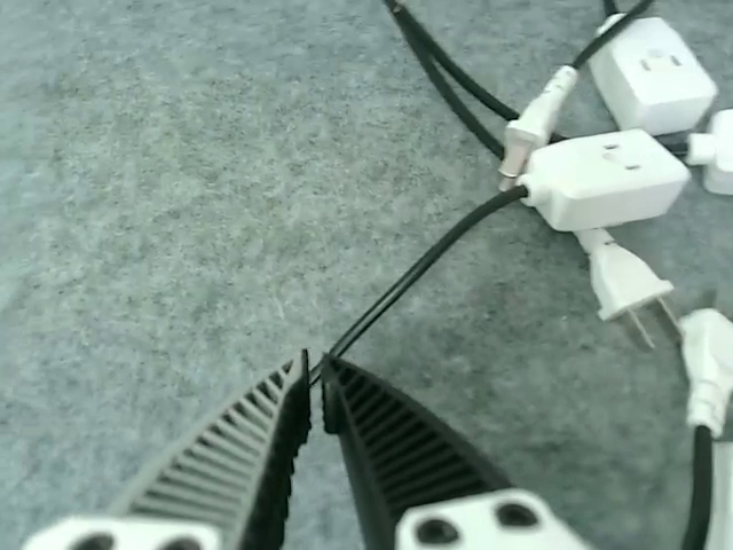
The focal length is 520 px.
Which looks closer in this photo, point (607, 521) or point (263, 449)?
point (263, 449)

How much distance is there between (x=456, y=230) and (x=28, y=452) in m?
0.164

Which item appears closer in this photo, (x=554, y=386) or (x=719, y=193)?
(x=554, y=386)

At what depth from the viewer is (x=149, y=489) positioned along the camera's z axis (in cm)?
8.1

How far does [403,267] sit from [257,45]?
0.423 ft

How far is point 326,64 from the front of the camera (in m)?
0.234

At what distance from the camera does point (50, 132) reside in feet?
0.743

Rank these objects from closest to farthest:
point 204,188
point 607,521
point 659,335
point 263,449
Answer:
point 263,449 < point 607,521 < point 659,335 < point 204,188

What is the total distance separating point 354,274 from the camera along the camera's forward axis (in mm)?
195

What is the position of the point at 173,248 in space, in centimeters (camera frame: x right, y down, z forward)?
(-7.4, -1.1, 20.3)

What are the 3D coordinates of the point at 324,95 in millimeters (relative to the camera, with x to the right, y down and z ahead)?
(-17, -79, 228)

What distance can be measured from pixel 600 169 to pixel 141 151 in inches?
7.13

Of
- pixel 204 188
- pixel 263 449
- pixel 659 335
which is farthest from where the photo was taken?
pixel 204 188

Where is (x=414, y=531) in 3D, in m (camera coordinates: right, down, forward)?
(0.007, 0.035, 0.072)

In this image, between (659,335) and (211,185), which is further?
(211,185)

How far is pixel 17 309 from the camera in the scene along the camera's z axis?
0.641 feet

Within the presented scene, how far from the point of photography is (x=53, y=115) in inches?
9.05

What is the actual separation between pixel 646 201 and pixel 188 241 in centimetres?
17.0

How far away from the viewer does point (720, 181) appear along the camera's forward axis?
194 millimetres

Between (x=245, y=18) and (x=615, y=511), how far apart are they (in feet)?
0.824

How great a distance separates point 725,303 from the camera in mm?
186

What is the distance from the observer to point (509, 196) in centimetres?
17.5

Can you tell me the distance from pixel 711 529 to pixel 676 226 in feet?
0.348
